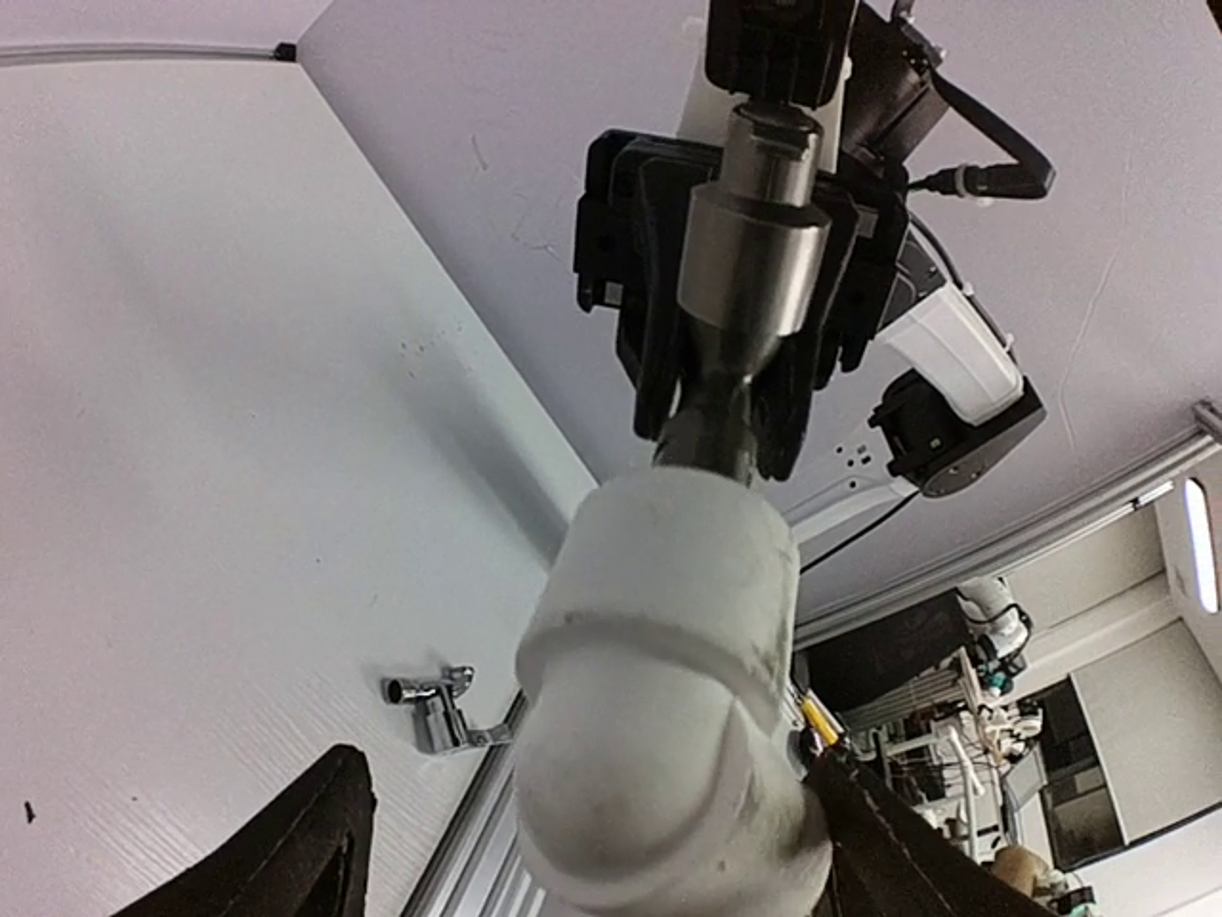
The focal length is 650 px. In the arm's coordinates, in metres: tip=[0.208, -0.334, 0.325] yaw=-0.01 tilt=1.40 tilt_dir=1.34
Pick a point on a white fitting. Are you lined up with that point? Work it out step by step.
White fitting: pixel (663, 803)
Going straight down, the gripper lands at: (107, 838)
Gap right in the picture ~ -0.020 m (measured parallel to the ground, though from here the point appears right of the landing spot)
Gap up in the picture ~ -0.014 m (measured parallel to the ground, though from here the point appears above the landing spot)
Picture right, in the arm's axes = (cos(yaw), sin(yaw)) = (cos(-0.01), sin(-0.01)) = (1.000, -0.010)
Picture up, in the arm's axes = (-sin(yaw), cos(yaw)) = (0.010, 1.000)
Move = gap right * picture right + gap up * picture up = -0.020 * (1.000, -0.010) + (-0.014) * (0.010, 1.000) = (-0.020, -0.014) m
Goal = tip + move = (0.208, -0.334) + (-0.020, -0.014) = (0.188, -0.348) m
Distance to move = sqrt((-0.020)**2 + (-0.014)**2) = 0.024 m
Lined up (within 0.02 m)? 0.024 >= 0.02, so no
